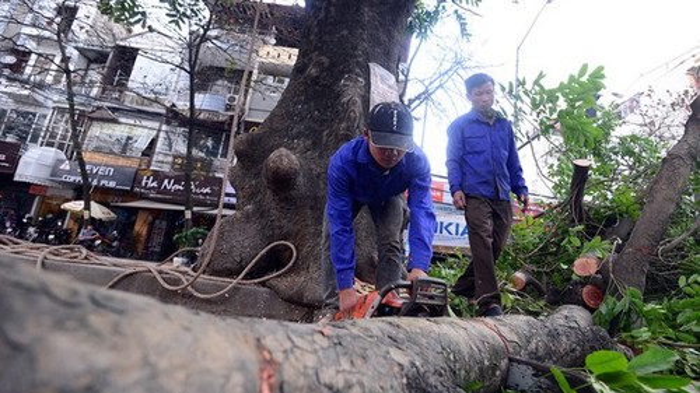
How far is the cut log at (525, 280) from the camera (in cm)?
375.0
